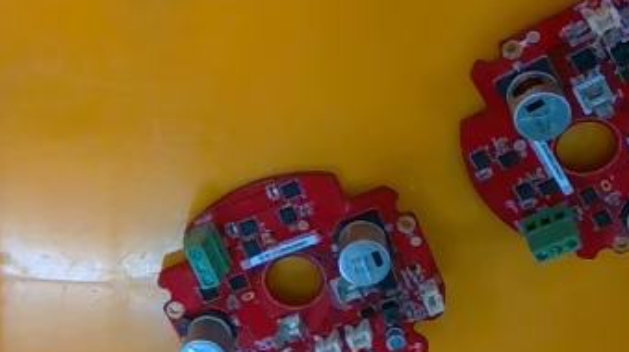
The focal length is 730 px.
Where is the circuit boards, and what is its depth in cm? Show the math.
Pixel: (297, 289)
Endpoints: (175, 326), (432, 262)
Span in the image = sqrt((432 - 175)**2 + (326 - 262)**2) = 265 px
Physical span ~ 9.2 cm
Depth = focal length * physical span / span in the image = 730 * 9.2 / 265 = 25.3 cm
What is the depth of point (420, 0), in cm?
21.6
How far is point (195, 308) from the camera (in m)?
0.25
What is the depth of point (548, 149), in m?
0.23
